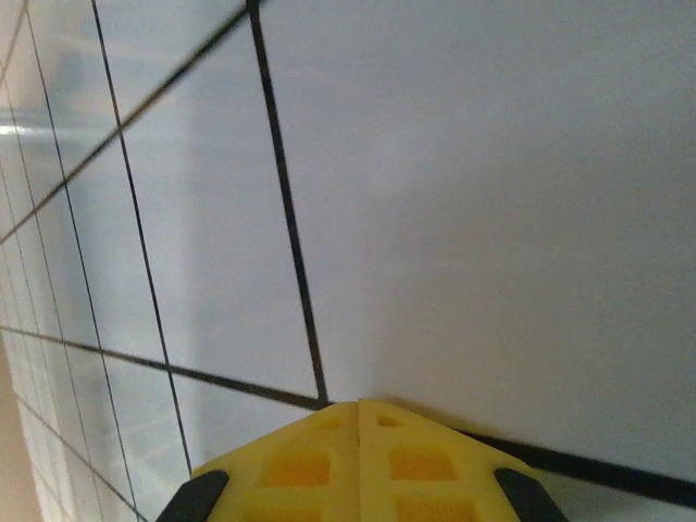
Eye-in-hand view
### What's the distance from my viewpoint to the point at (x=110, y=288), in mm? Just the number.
218

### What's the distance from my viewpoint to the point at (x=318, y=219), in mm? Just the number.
99

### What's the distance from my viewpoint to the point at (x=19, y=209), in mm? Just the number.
357

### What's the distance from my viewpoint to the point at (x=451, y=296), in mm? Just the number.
77

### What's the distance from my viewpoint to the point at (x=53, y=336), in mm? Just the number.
346

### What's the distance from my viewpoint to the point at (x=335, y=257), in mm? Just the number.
97

